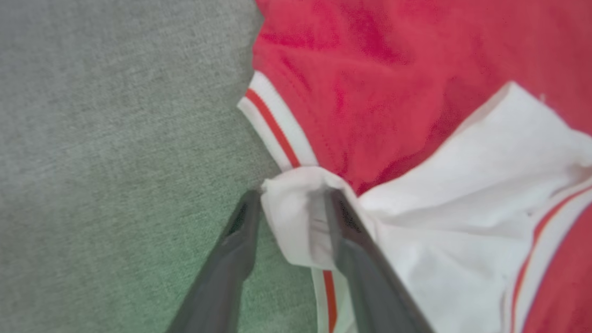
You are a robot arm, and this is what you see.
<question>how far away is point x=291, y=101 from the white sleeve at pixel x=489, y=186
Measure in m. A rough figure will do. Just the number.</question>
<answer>0.09</answer>
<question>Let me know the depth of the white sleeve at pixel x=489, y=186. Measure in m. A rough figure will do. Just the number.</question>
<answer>0.11</answer>
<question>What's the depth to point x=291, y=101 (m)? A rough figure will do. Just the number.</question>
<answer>0.10</answer>
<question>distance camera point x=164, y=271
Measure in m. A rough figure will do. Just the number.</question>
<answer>0.10</answer>
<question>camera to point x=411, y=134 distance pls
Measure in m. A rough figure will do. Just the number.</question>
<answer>0.11</answer>
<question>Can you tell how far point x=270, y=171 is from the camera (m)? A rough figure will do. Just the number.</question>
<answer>0.11</answer>
